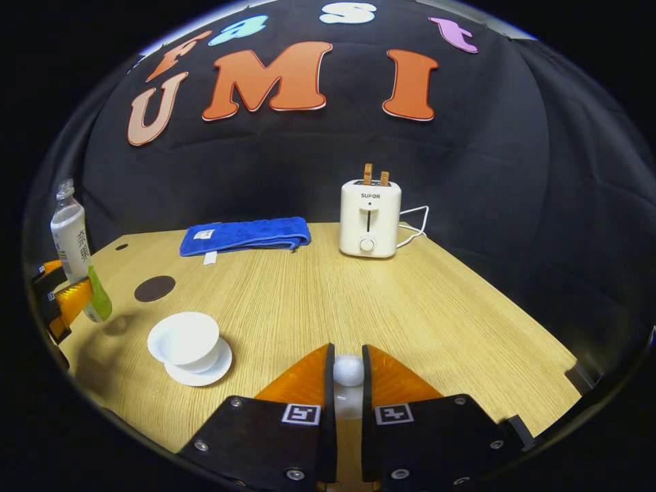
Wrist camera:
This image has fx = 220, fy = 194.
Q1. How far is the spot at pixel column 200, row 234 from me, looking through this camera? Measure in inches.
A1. Somewhere near 21.8 in.

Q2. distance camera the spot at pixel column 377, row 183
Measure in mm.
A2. Somewhere near 528 mm.

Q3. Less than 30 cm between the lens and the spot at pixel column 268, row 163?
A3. No.

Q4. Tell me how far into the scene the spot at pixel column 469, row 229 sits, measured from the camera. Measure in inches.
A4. The camera is 26.3 in from the spot at pixel column 469, row 229.

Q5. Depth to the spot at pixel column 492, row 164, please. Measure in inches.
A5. I'd estimate 21.2 in.

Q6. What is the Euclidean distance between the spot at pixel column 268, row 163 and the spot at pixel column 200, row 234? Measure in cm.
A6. It comes to 31.2 cm.

